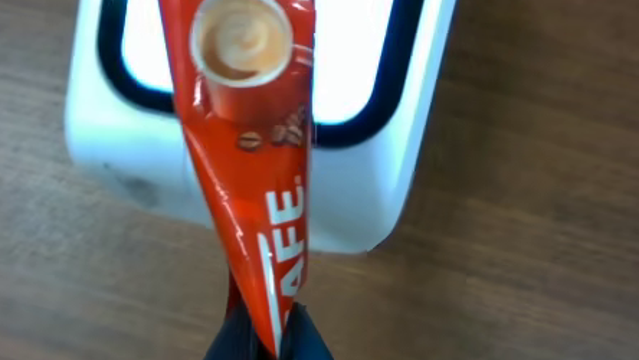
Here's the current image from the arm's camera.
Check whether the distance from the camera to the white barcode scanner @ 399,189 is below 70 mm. no
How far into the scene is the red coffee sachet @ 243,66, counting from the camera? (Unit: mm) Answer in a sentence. The red coffee sachet @ 243,66 lies at roughly 67 mm from the camera.
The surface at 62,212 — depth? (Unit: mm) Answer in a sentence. The estimated depth of the surface at 62,212 from the camera is 165 mm.
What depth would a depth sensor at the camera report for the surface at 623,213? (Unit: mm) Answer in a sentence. The depth at the surface at 623,213 is 179 mm.
